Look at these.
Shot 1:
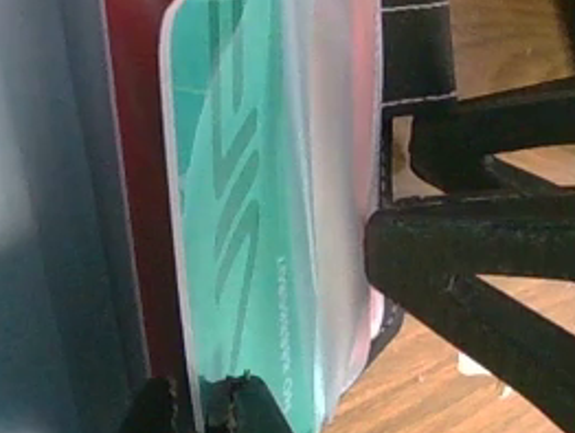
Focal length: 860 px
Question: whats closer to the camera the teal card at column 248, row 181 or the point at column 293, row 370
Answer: The teal card at column 248, row 181 and the point at column 293, row 370 differ in depth, and the closer of them is the teal card at column 248, row 181.

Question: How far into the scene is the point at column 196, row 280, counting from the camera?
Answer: In this image, the depth of the point at column 196, row 280 is roughly 9.7 centimeters.

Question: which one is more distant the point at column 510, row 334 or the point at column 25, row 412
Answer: Between the point at column 510, row 334 and the point at column 25, row 412, the more distant from the lens is the point at column 510, row 334.

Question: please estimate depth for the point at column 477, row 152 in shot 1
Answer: The range from the camera to the point at column 477, row 152 in shot 1 is 16.4 centimeters.

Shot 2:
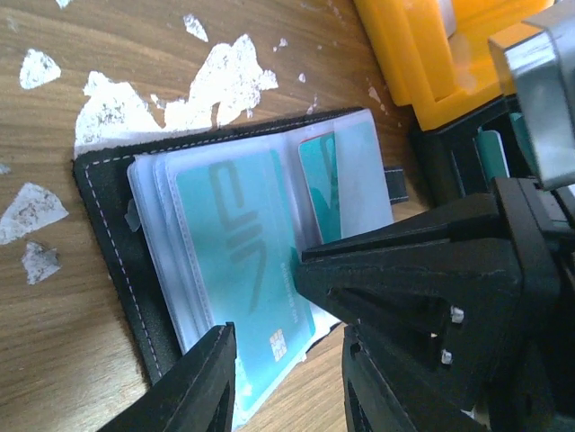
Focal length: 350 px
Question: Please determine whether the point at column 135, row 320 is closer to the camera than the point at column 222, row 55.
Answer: Yep

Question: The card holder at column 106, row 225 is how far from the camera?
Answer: The depth of the card holder at column 106, row 225 is 10.3 centimeters.

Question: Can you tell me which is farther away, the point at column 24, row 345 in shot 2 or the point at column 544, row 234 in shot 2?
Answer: Between the point at column 24, row 345 in shot 2 and the point at column 544, row 234 in shot 2, the greater distance from the camera belongs to the point at column 544, row 234 in shot 2.

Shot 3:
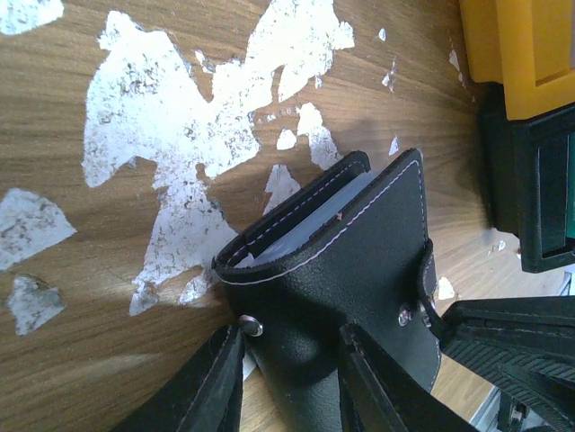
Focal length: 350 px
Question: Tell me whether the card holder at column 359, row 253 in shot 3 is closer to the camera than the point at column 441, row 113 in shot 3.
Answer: Yep

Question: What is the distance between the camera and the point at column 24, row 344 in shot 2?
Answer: Seen from the camera, the point at column 24, row 344 in shot 2 lies at a depth of 9.0 centimeters.

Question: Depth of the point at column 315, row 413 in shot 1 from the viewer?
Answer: The camera is separated from the point at column 315, row 413 in shot 1 by 13.6 centimeters.

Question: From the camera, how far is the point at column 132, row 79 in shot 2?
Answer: From the look of it, the point at column 132, row 79 in shot 2 is 11.2 centimeters from the camera.

